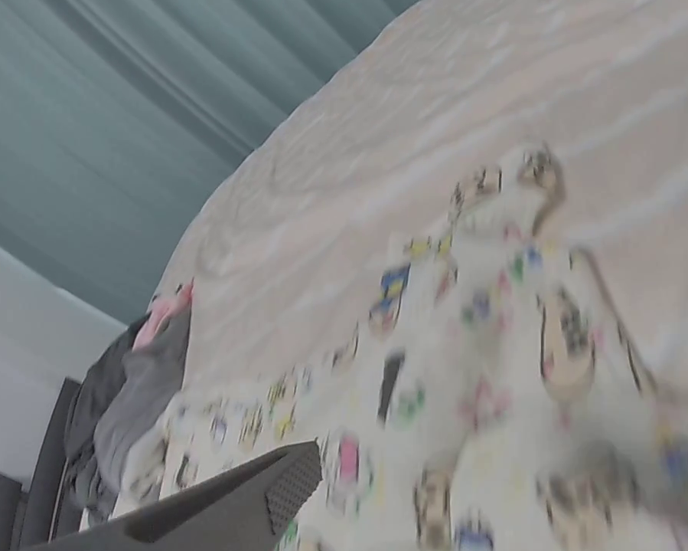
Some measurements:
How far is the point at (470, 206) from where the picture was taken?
26.2 cm

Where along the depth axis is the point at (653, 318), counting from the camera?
13.2 cm

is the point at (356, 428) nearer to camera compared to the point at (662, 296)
No

